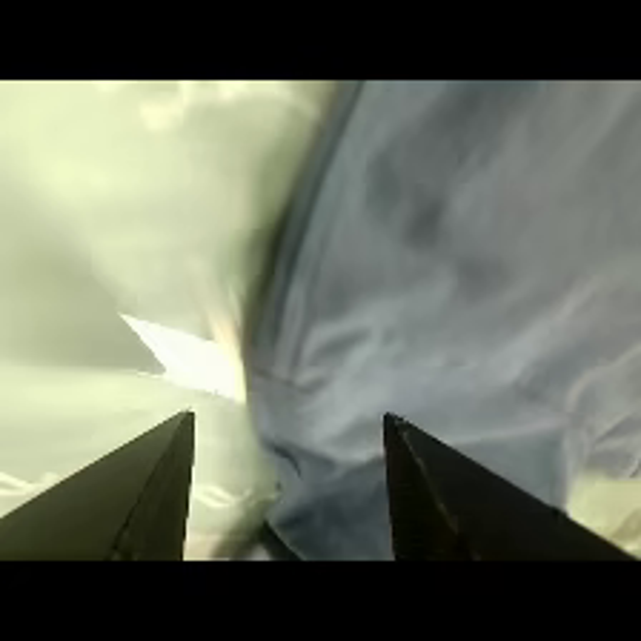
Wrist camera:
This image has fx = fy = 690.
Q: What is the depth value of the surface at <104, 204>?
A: About 13.9 centimetres.
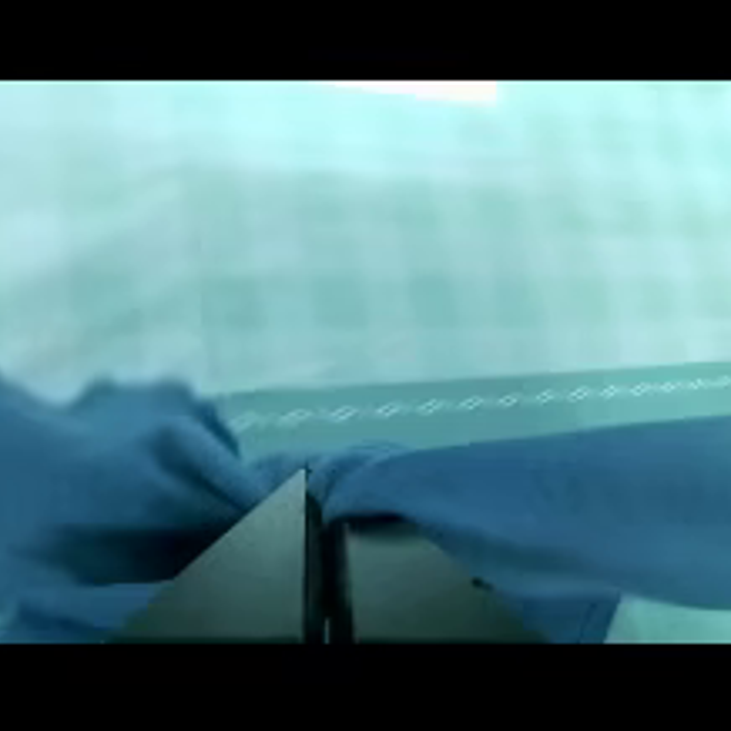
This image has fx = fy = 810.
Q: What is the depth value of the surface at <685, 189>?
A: About 75.0 centimetres.
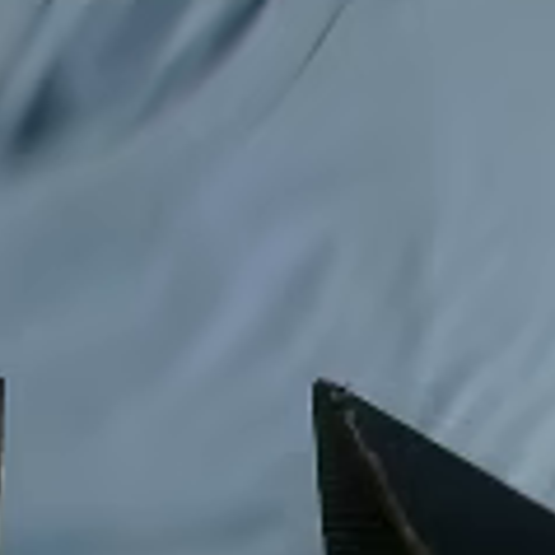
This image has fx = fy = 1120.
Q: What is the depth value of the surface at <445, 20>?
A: About 32.3 centimetres.
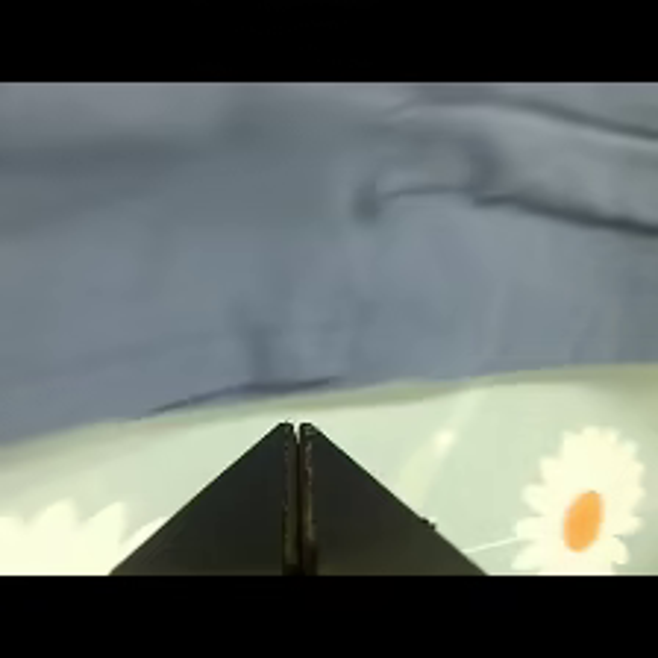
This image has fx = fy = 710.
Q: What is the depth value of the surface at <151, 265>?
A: About 27.3 centimetres.
